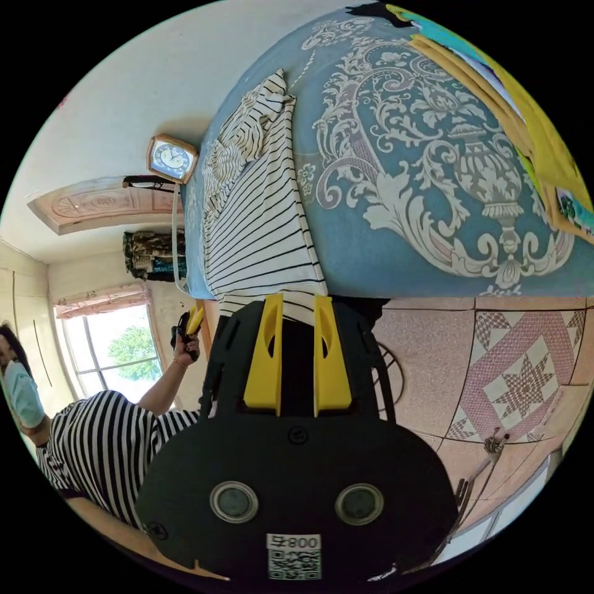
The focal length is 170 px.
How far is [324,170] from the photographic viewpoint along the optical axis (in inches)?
8.93

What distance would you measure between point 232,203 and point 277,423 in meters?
0.58

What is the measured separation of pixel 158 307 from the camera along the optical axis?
9.223 feet

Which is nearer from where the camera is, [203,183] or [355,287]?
[355,287]

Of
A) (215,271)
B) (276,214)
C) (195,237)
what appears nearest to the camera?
(276,214)

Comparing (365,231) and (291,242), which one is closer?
(365,231)

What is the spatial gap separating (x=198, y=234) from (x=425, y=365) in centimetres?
136.8

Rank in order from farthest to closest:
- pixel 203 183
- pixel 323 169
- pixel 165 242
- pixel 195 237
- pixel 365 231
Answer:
pixel 165 242 > pixel 195 237 > pixel 203 183 > pixel 323 169 > pixel 365 231

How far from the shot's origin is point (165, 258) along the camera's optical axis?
2237 millimetres

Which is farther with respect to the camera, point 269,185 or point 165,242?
point 165,242

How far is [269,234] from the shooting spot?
1.101 ft

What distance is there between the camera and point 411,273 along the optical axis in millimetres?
176

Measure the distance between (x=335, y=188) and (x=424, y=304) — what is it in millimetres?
681

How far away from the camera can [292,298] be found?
309 mm

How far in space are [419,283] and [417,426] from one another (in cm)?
101.3

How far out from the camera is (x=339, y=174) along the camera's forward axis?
209 mm

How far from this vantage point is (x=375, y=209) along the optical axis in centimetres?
18.1

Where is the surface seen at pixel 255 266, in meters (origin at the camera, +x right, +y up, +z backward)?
(-0.100, 0.080, -0.389)

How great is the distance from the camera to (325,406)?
2.32 inches

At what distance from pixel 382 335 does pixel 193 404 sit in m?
4.43

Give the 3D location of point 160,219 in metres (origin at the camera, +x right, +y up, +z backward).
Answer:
(-2.024, 1.195, -1.878)

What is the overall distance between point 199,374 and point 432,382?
4.24 meters

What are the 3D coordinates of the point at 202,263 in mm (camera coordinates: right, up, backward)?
(-511, 197, -817)
